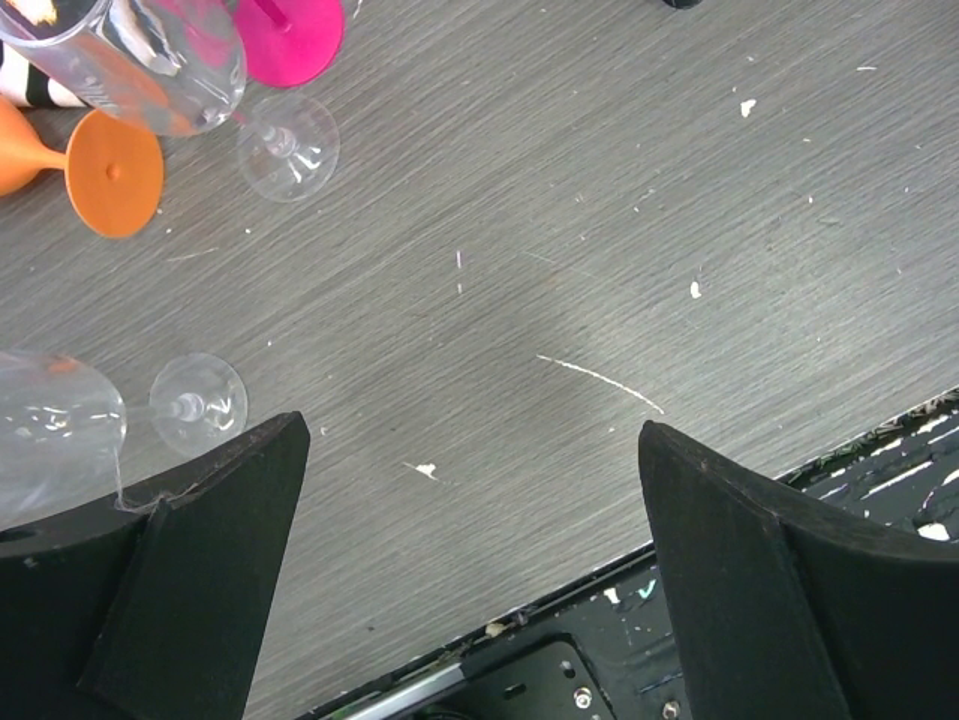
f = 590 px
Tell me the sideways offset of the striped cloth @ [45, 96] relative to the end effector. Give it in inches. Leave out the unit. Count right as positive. -11.1
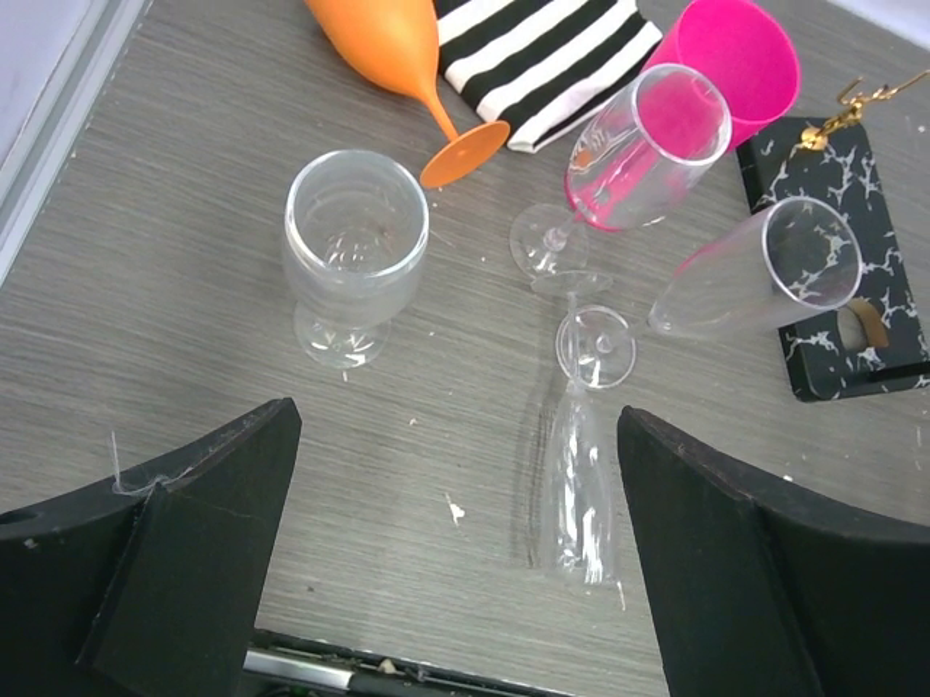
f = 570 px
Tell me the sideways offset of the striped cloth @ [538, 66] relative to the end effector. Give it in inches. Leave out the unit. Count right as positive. 2.4
